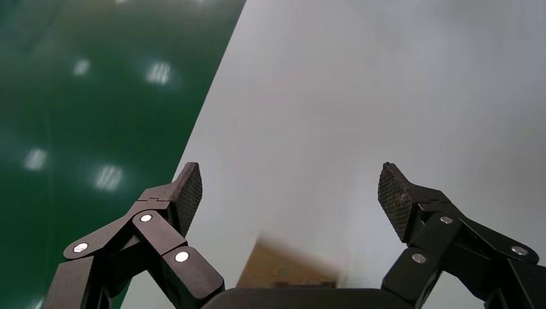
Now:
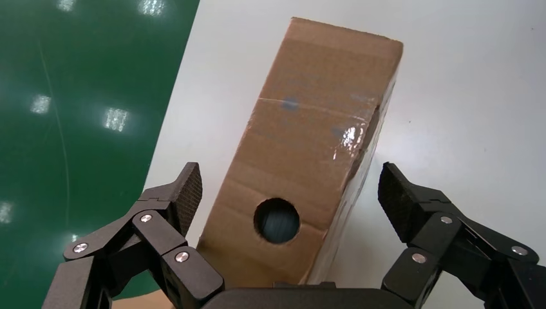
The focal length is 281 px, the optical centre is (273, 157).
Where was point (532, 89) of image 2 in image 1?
[486, 220]
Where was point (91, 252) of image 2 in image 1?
on the gripper
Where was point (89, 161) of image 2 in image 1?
hidden
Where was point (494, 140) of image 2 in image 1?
hidden
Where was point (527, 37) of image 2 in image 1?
[477, 173]
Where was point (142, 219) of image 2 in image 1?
on the gripper
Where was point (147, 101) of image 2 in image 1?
hidden
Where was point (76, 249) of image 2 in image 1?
on the gripper
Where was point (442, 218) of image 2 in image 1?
on the gripper
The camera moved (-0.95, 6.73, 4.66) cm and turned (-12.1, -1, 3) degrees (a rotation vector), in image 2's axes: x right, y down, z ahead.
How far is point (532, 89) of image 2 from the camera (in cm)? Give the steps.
Match in image 1: (486, 220)
Lens distortion: small
With the camera's turn undone = (486, 220) rotated by (12.1, 1, -3) degrees = (491, 149)
Shift in y = 149 - 89 = 60 px
Pixels from centre = 149 - 157 = -8 px
Depth = (focal length × move down - pixels from centre × move ahead) / shift = (281 × 6.73 - (-8) × 4.66) / 60 = (1891.13 - (-37.28)) / 60 = 1928.41 / 60 = 32.1 cm
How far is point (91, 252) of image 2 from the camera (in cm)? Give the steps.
Match in image 1: it moves with the camera, so can't triangulate
Depth by eye ≈ 9.1 cm
